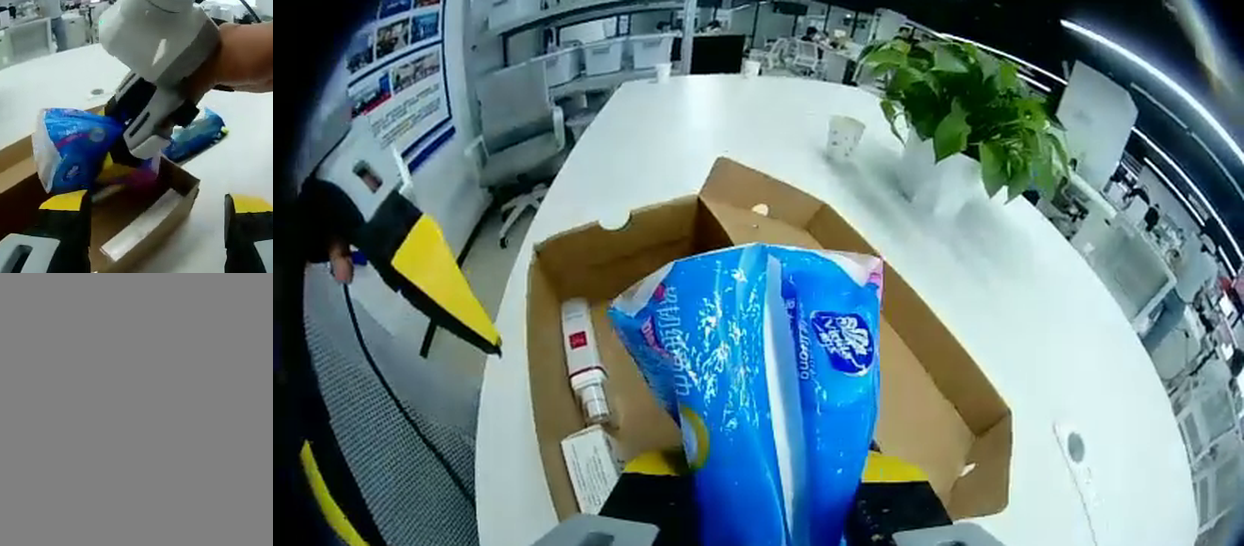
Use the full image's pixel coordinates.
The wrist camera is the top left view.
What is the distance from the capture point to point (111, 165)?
7.22 inches

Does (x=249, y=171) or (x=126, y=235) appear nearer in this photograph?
(x=126, y=235)

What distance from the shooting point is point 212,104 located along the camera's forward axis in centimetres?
50.6

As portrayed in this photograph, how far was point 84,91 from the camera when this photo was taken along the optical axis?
591mm

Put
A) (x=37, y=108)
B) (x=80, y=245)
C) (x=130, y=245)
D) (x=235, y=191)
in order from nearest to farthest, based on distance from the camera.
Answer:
1. (x=80, y=245)
2. (x=130, y=245)
3. (x=235, y=191)
4. (x=37, y=108)

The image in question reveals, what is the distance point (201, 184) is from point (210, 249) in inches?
4.61

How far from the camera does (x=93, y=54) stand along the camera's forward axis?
2.880ft

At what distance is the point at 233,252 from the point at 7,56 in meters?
2.001

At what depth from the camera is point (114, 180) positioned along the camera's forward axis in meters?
0.206

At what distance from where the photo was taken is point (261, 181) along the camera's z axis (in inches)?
12.07

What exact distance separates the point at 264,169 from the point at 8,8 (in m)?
6.191

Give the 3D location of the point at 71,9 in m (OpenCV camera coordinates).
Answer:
(-1.251, -2.277, 3.017)

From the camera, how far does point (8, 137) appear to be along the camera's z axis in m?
0.432

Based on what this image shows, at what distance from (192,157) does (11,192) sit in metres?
0.311

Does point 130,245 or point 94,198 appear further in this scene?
point 94,198

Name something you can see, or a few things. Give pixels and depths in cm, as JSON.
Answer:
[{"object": "white bench", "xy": [266, 156], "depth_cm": 34.7}, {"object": "blue soft pack", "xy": [70, 156], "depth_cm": 16.7}]

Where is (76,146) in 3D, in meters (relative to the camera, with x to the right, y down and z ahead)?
(-0.052, 0.009, 0.170)

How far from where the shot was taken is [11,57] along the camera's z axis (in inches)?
58.28
